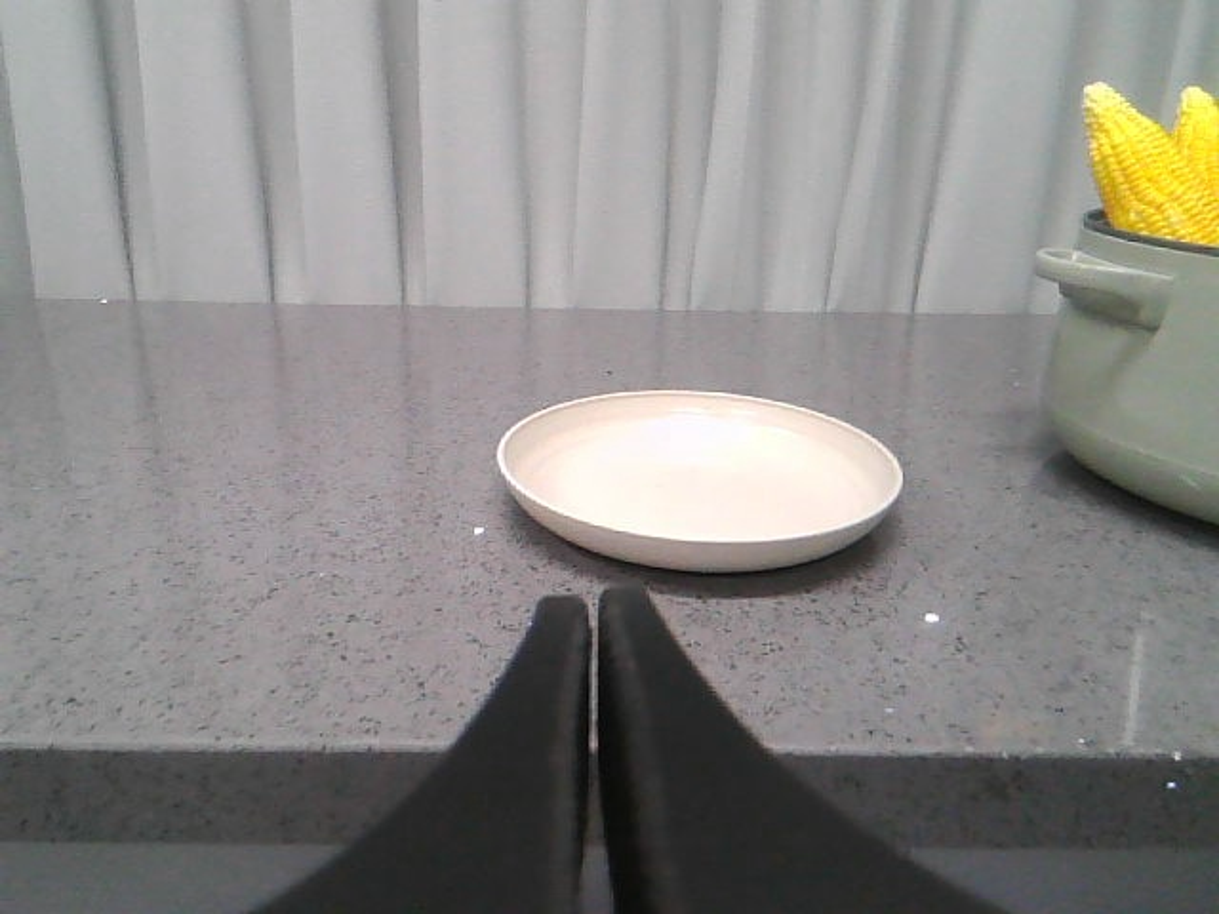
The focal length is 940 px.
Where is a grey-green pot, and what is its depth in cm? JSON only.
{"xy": [1132, 379], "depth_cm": 45.4}
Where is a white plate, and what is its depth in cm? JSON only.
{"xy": [688, 480], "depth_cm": 49.4}
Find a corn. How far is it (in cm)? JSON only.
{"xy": [1153, 195], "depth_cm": 47.4}
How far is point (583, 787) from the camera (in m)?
0.082
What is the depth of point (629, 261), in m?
0.902
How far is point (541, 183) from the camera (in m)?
0.890
